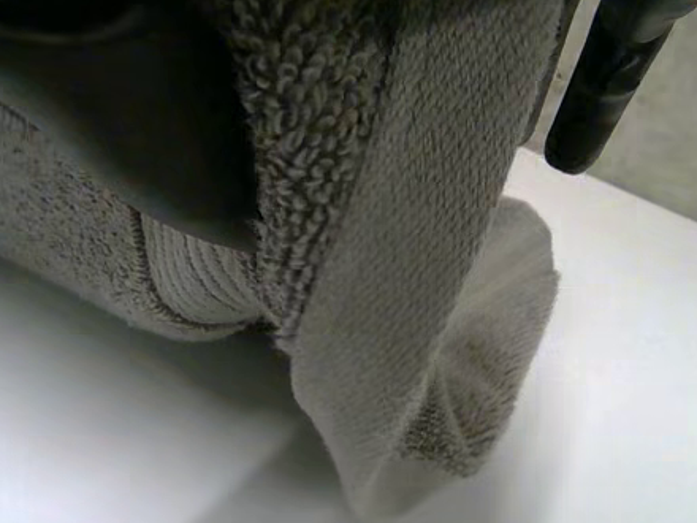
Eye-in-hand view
What's the extra depth of the spot at <643, 330> beyond the spot at <252, 441>? I need it in centimetres. Answer in a sentence.
The spot at <643, 330> is farther by 15.2 centimeters.
In this picture, how far from the camera is the spot at <580, 406>? I need it in centimetres. Tell me briefly.
Approximately 28.5 centimeters.
For the spot at <685, 54> and the spot at <664, 322>, how much farther from the camera is the first? I need it in centimetres. Tell me briefly.
Around 20.5 centimeters, I think.
Need depth of the spot at <632, 517> from the camera. I need it in centimetres. Tell me briefly.
23.3 centimeters or so.
depth of the spot at <662, 351>
I need it in centimetres. Tell me briefly.
Close to 35.0 centimeters.
What's the length of the vector from the spot at <580, 406> to the spot at <643, 330>? I need it in centimetres. Tell me briefly.
Around 10.8 centimeters, point to point.
